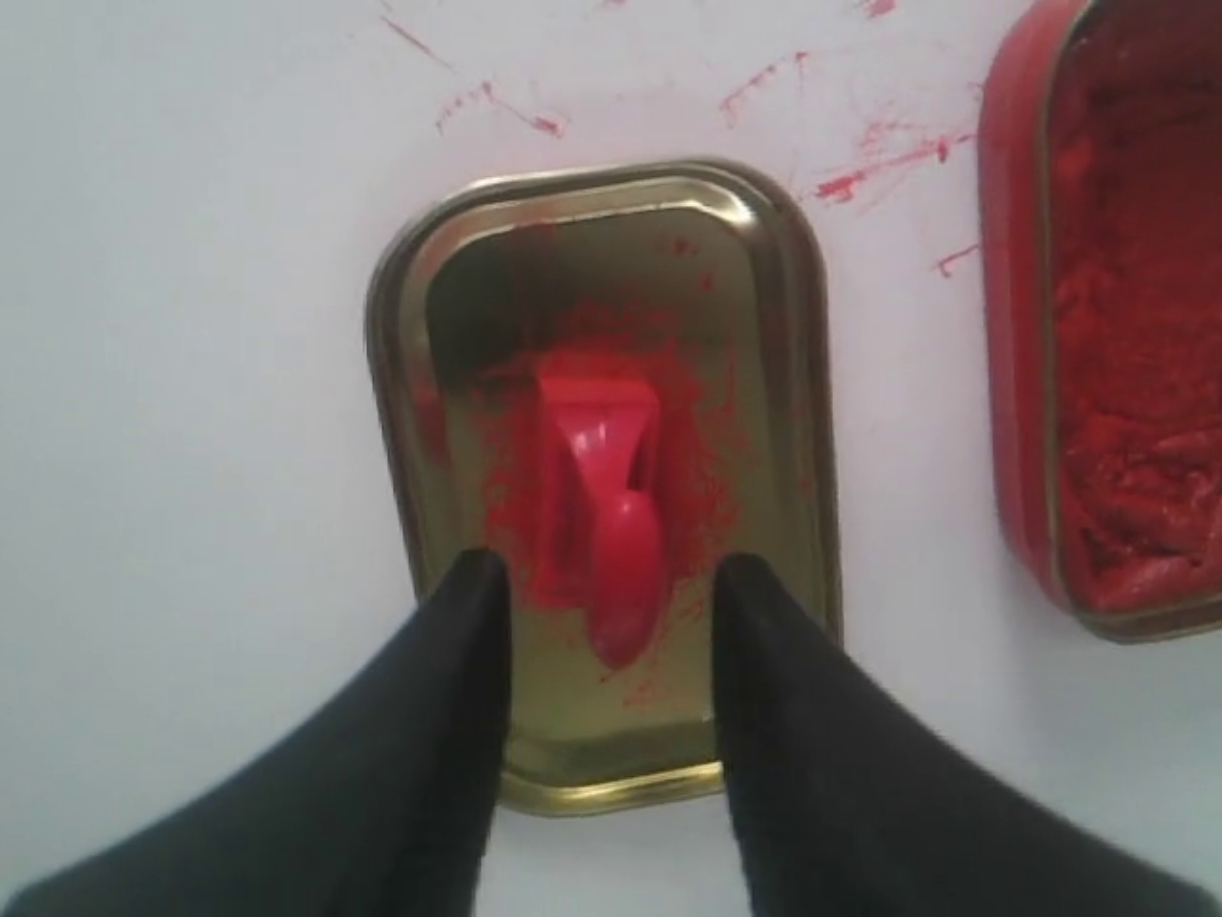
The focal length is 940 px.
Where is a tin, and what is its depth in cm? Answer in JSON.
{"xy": [694, 258], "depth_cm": 18.3}
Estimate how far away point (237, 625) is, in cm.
19.8
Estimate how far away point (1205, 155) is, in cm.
18.6
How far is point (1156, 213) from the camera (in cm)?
18.9
